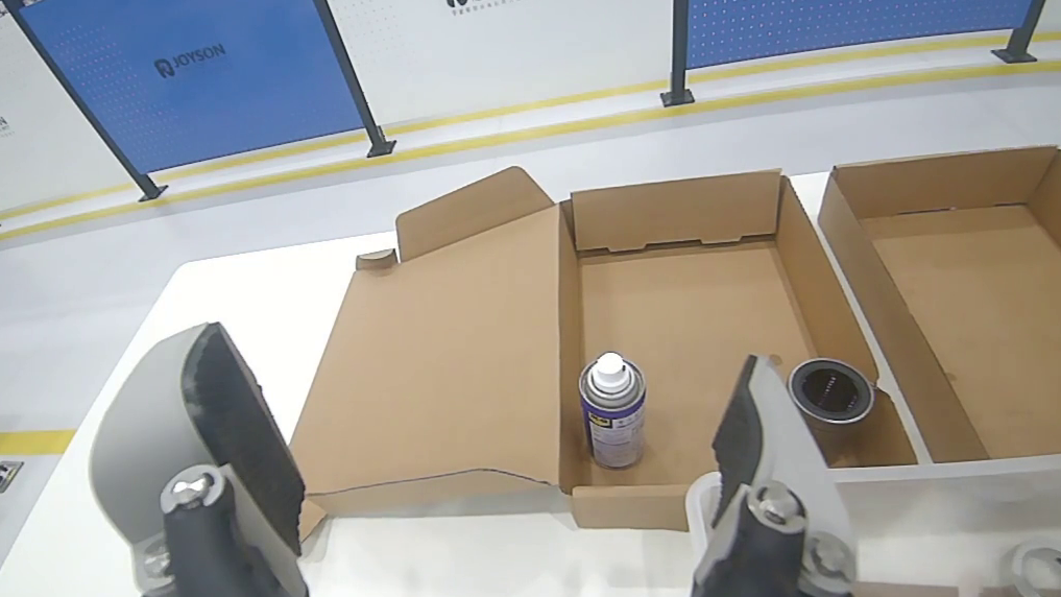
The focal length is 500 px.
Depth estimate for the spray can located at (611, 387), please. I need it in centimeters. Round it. 32
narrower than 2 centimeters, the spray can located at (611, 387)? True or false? false
